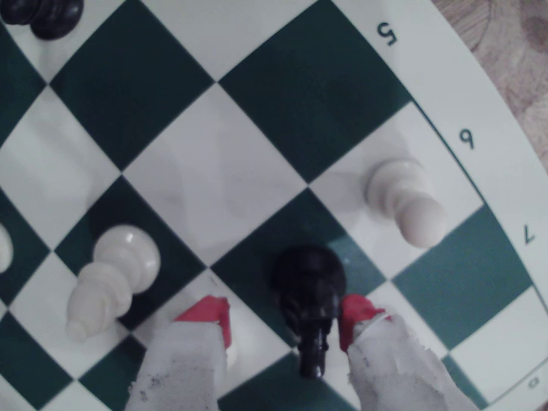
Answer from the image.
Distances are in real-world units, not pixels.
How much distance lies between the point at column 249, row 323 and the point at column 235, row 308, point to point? 0.007 meters
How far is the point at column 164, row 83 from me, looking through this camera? 0.125 meters
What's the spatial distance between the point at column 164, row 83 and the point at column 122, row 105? 0.014 meters
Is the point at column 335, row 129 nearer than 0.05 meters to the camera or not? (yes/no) no
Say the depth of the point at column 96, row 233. 0.138 meters
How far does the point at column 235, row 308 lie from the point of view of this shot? 0.143 meters
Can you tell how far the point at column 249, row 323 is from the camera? 0.144 meters
